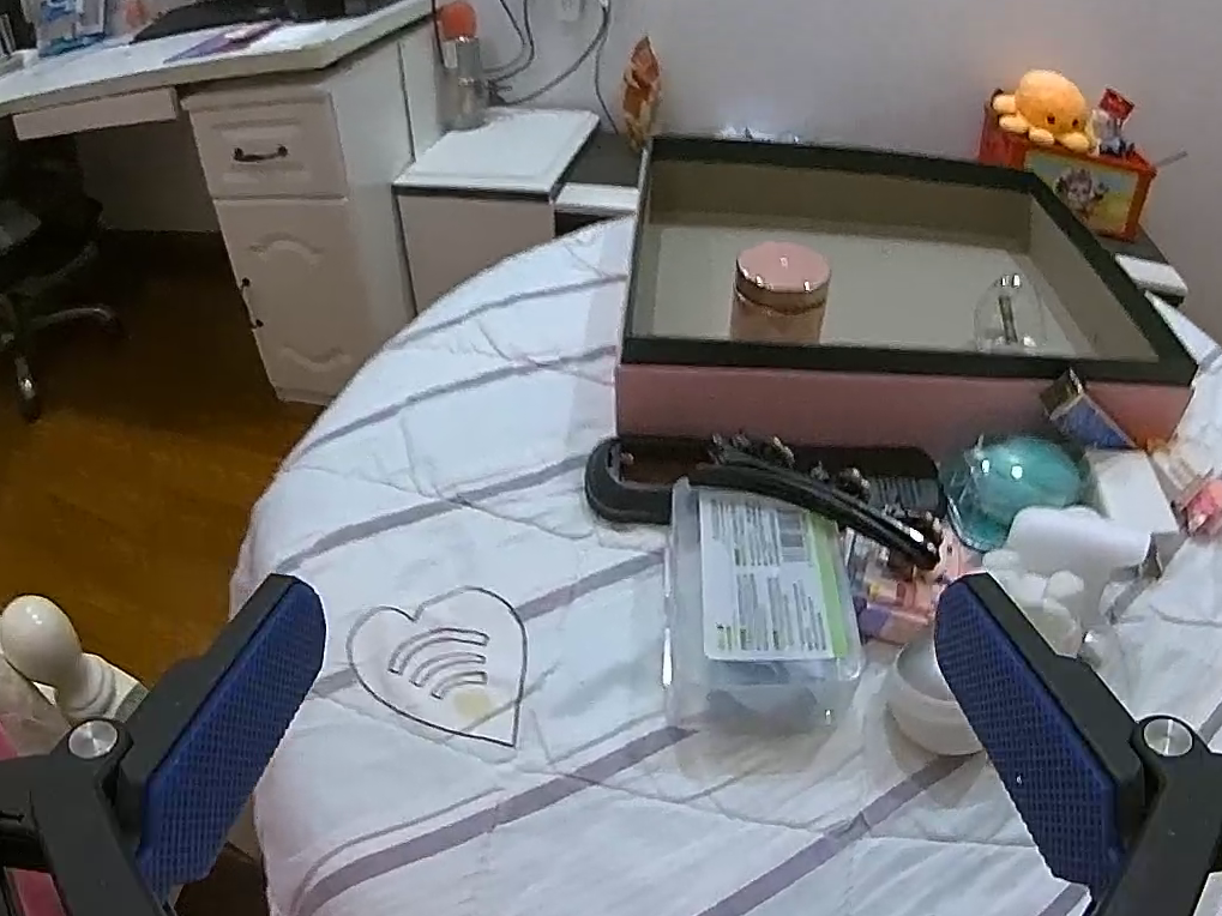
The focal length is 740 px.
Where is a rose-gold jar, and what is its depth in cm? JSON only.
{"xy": [776, 278], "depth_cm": 33.3}
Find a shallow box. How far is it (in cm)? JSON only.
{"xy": [916, 235], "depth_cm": 48.4}
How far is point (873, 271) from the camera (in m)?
0.447
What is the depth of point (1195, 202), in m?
1.317
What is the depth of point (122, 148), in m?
1.784
